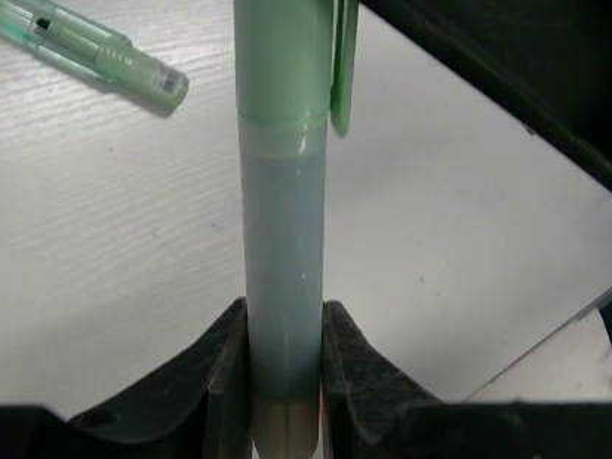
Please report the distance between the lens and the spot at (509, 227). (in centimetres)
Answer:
45.8 cm
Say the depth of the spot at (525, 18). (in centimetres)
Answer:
8.3 cm
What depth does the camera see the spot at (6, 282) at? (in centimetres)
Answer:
27.2 cm
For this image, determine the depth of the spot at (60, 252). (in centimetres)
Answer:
28.6 cm
